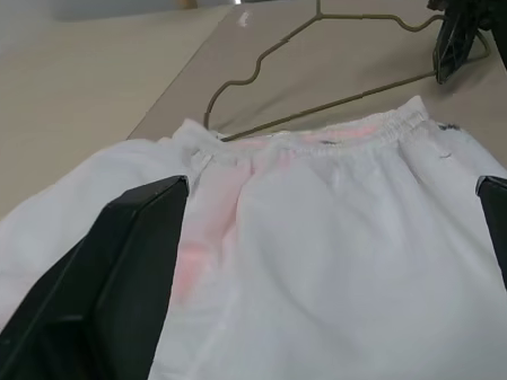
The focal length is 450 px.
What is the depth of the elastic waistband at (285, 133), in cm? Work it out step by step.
True span ≈ 23.0 cm
Opposite edges: (188, 144), (427, 119)
Apparent span = √((427 - 188)² + (144 - 119)²) = 240 px
Distance from the camera = focal length × true span / apparent span = 450 × 23.0 / 240 = 43.1 cm
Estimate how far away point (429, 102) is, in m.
0.45
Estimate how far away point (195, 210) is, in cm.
36.6
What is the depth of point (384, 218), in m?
0.32
